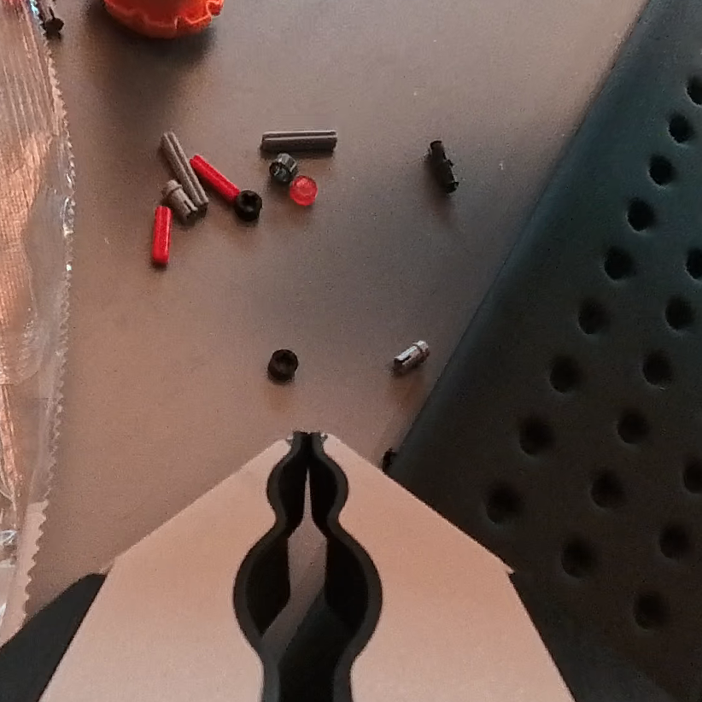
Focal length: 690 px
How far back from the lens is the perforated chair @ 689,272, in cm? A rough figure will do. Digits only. 23
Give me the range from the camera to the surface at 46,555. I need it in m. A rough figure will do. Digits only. 0.15
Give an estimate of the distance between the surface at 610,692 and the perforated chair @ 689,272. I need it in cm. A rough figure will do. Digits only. 19
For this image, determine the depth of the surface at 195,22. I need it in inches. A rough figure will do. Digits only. 9
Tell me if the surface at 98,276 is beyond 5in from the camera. yep
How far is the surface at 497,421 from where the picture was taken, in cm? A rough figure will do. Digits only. 18
